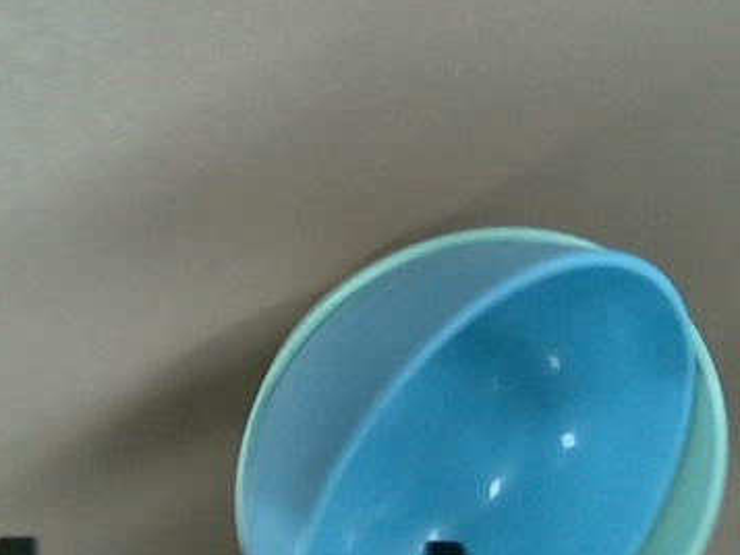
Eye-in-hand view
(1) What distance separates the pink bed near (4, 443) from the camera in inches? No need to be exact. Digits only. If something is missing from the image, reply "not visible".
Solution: not visible
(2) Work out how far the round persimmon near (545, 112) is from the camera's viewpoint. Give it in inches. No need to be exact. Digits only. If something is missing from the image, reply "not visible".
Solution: not visible
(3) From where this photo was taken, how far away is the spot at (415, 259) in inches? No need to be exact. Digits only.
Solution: 9
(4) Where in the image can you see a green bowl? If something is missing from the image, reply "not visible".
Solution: (705, 479)
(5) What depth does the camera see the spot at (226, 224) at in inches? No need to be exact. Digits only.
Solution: 9
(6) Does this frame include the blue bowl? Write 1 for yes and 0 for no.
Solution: 1
